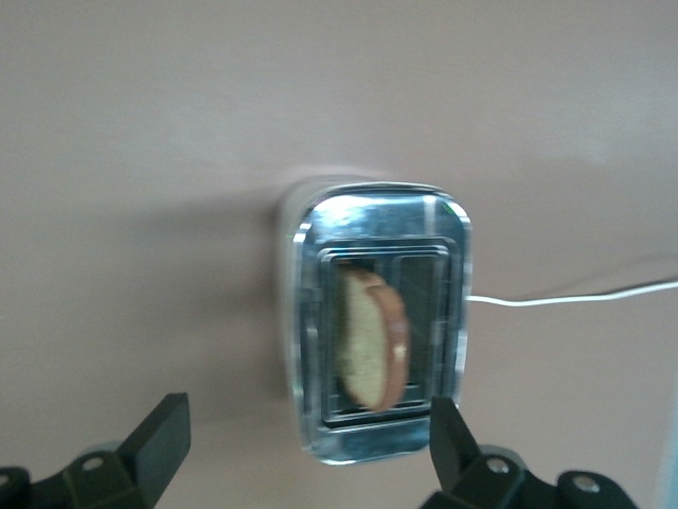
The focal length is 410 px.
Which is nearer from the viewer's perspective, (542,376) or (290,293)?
(290,293)

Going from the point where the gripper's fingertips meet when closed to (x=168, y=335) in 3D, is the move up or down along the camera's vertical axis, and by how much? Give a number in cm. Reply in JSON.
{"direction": "down", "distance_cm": 3.5}

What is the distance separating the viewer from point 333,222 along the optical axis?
0.320 meters

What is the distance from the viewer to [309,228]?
0.318 m

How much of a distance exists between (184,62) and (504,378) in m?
0.594

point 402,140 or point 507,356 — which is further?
point 507,356

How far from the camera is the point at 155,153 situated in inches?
17.51

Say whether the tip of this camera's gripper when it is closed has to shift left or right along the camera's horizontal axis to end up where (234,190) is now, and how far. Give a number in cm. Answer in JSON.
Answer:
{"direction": "left", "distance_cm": 11.2}

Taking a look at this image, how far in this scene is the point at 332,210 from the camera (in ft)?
1.046

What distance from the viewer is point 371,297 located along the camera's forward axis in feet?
1.010

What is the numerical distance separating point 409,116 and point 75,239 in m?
0.407

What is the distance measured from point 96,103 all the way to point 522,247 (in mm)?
550

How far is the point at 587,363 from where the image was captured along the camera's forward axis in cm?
63.9

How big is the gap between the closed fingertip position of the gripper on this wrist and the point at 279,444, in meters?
0.441

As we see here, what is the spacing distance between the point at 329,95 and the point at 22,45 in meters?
0.309

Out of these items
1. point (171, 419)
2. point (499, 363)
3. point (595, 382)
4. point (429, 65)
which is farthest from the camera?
point (595, 382)

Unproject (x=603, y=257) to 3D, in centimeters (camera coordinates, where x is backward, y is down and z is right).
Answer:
(-60.4, 0.1, 38.8)

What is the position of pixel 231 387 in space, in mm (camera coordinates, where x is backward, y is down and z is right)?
(-520, 167, -140)

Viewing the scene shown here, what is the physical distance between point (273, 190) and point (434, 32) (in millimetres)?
268

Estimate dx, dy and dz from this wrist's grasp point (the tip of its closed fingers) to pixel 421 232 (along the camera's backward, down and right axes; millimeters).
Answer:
(-171, -79, 76)

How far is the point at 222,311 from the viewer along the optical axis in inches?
19.55

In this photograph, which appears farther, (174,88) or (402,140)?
(402,140)

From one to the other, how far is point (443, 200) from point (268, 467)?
0.439m

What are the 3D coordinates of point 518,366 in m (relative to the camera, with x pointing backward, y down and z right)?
(-0.612, 0.165, 0.265)

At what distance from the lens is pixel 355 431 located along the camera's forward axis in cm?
36.0

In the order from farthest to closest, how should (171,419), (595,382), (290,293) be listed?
1. (595,382)
2. (290,293)
3. (171,419)

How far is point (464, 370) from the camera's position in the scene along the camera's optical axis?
0.593m
